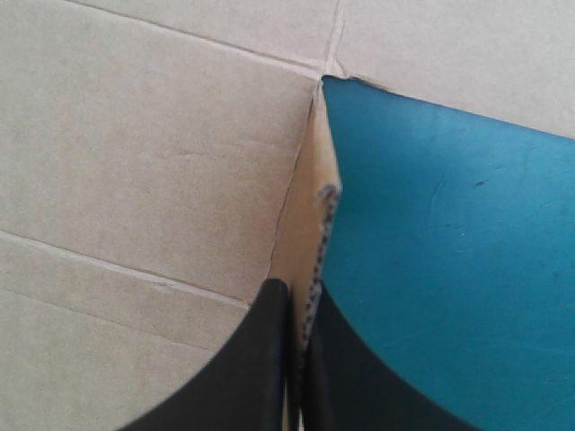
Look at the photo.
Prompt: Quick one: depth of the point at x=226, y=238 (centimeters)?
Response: 17.6 centimeters

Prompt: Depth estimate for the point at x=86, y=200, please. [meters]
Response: 0.179 meters

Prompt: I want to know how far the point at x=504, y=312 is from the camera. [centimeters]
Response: 17.1 centimeters

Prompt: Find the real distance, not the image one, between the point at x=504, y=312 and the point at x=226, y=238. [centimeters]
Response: 11.0 centimeters

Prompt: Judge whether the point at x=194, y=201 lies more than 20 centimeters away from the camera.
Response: no

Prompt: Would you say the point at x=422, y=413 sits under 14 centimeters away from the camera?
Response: yes

